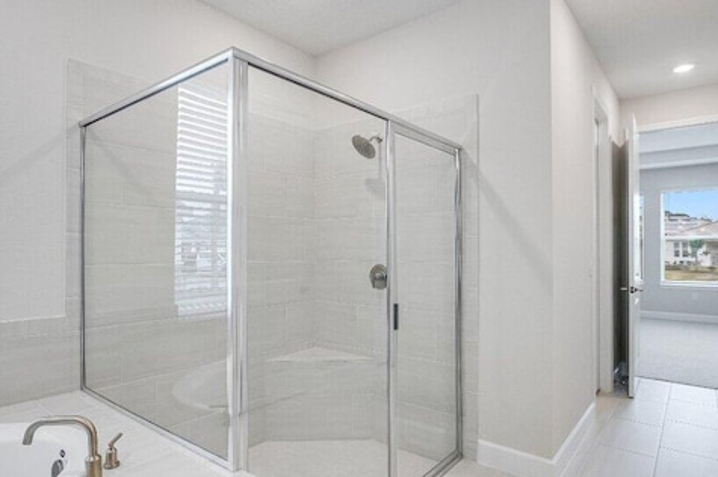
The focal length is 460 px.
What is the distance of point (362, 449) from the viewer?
2056 millimetres

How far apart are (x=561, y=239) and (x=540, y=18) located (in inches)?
45.0

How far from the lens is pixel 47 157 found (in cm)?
192

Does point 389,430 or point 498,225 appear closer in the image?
point 389,430

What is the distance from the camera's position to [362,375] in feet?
7.06

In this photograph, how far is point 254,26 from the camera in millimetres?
2958

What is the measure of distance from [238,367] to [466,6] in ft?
7.81

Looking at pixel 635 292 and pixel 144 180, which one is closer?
pixel 144 180

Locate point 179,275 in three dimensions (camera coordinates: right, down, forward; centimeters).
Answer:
(-72, 15, 178)

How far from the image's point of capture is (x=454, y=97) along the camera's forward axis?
109 inches

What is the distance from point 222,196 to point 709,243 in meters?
8.54

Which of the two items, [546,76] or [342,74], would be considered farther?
[342,74]

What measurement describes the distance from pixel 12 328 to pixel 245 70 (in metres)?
1.43

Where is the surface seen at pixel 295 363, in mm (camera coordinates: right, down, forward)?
(-276, 533, 1947)

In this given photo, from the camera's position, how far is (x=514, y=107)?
2.55m

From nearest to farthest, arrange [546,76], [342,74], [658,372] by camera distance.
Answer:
[546,76] < [342,74] < [658,372]

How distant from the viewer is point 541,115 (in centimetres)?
247

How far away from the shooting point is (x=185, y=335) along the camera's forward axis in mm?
1783

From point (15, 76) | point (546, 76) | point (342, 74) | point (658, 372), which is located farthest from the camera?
point (658, 372)

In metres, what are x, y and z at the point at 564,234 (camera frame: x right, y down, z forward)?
(1.12, -0.02, 2.67)

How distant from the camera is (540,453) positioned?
2.42 m

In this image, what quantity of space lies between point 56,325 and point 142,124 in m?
0.96

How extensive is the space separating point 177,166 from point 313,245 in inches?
26.1
